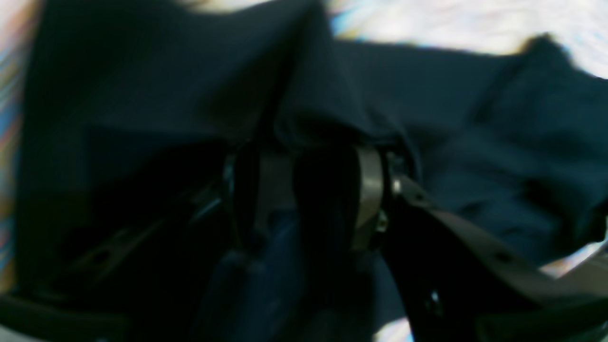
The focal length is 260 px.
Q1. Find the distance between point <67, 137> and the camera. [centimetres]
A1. 10.0 centimetres.

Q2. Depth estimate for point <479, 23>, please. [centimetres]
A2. 18.3 centimetres.

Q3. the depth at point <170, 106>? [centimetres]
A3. 11.1 centimetres.

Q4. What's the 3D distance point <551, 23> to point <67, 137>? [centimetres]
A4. 33.1 centimetres.

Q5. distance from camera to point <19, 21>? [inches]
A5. 3.7 inches.

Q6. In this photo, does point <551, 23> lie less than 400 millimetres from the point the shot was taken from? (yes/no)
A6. Yes.

